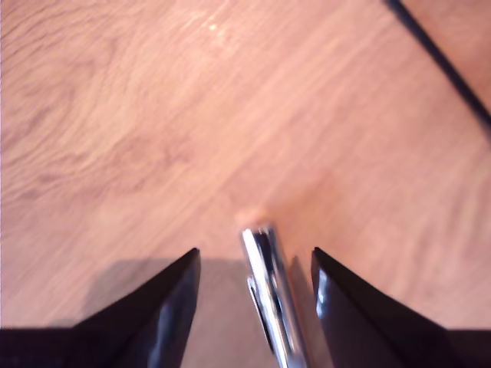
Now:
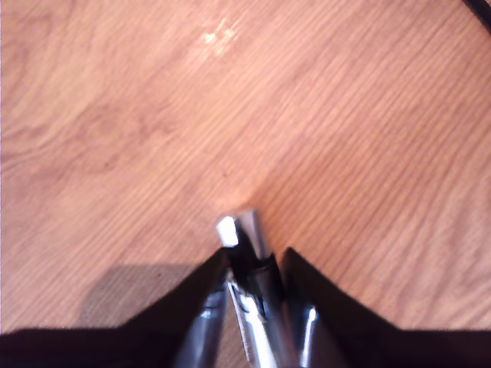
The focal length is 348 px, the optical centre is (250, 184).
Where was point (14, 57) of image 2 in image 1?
[62, 95]
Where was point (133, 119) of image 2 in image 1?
[159, 150]
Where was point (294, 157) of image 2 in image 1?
[290, 184]
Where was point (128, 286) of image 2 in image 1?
hidden
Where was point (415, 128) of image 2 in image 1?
[389, 164]
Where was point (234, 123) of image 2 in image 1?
[242, 155]
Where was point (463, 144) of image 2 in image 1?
[427, 178]
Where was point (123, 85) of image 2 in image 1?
[152, 122]
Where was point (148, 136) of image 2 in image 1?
[171, 164]
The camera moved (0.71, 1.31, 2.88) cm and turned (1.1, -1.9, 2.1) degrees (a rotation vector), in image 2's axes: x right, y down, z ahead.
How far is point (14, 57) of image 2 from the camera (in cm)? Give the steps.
In image 1: (62, 95)
Lens distortion: small
Without the rotation = (62, 95) rotated by (-1.1, 1.9, -2.1) degrees = (75, 110)
Shift in x = 75 - 14 = 61 px
Pixels from centre = 75 - 250 = -175 px
Depth = (focal length × move right - pixels from centre × move ahead) / shift = (348 × 0.71 - (-175) × 2.88) / 61 = (247.08 - (-504)) / 61 = 751.08 / 61 = 12.3 cm
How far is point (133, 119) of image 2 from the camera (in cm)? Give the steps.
In image 1: (159, 150)
Lens distortion: small
Without the rotation = (159, 150) rotated by (-1.1, 1.9, -2.1) degrees = (170, 160)
Shift in y = 160 - 119 = 41 px
Pixels from centre = 160 - 184 = -24 px
Depth = (focal length × move down - pixels from centre × move ahead) / shift = (348 × 1.31 - (-24) × 2.88) / 41 = (455.88 - (-69.12)) / 41 = 525 / 41 = 12.8 cm
